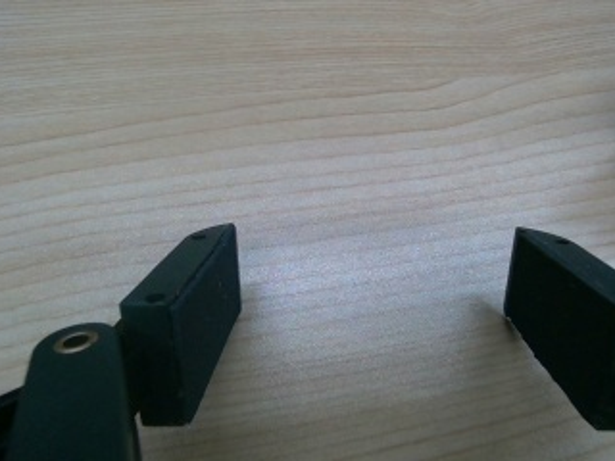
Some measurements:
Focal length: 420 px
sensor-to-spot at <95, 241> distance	4.7 inches
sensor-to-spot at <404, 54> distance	6.1 inches
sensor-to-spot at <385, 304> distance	4.3 inches
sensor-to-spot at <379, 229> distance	4.7 inches
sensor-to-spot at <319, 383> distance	3.9 inches
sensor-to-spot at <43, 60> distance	6.2 inches
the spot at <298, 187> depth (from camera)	5.0 inches
